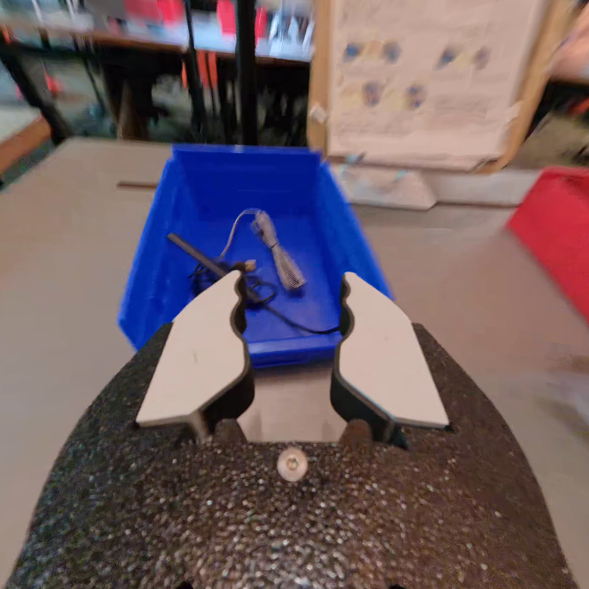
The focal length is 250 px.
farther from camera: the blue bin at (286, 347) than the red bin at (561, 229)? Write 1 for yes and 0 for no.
0
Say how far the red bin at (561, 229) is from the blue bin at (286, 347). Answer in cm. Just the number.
46.3
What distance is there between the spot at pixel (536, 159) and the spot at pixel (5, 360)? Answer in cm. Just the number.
392.8
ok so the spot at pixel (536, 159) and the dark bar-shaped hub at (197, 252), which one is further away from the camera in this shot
spot at pixel (536, 159)
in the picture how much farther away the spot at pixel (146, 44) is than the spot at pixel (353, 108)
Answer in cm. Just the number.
79.0
